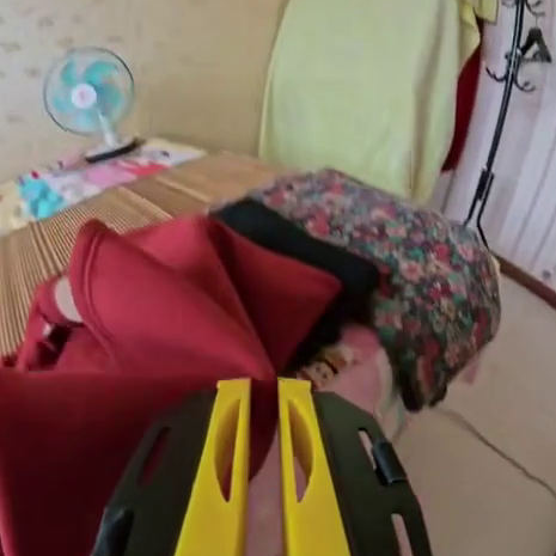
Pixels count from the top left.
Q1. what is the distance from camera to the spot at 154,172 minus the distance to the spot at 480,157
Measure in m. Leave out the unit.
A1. -0.82

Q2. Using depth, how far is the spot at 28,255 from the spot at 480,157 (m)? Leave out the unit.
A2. 2.66

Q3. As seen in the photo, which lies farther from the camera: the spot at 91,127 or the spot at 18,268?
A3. spot at 91,127

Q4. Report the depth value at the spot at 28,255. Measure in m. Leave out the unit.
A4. 0.84

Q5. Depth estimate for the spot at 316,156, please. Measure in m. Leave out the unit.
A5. 2.43

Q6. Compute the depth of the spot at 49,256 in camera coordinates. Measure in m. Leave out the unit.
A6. 0.82

